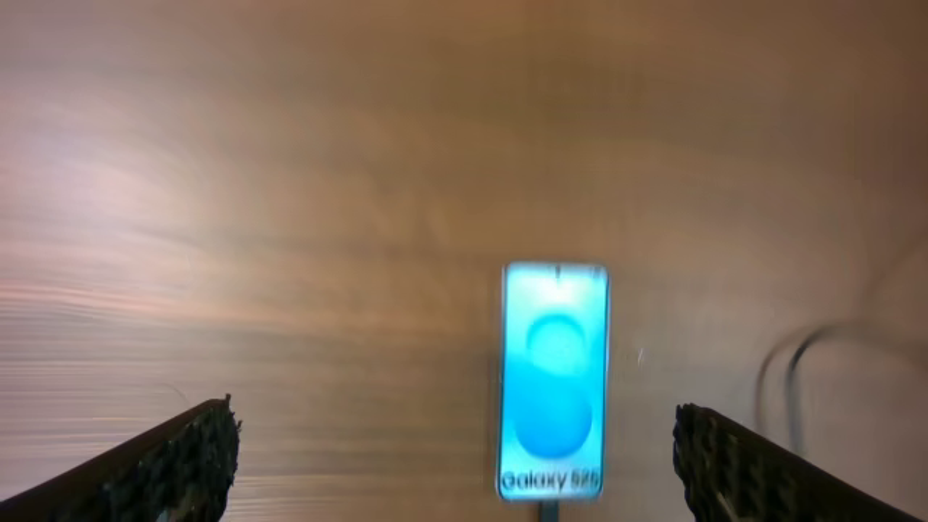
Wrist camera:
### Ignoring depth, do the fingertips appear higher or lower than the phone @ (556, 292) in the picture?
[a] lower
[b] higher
[a]

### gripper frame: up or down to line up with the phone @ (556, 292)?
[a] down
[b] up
[a]

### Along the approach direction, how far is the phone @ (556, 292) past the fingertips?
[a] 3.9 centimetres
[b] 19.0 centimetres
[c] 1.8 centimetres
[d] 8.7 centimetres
[b]

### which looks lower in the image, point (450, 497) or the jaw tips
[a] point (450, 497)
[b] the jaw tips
[a]

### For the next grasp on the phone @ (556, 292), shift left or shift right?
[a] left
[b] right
[b]

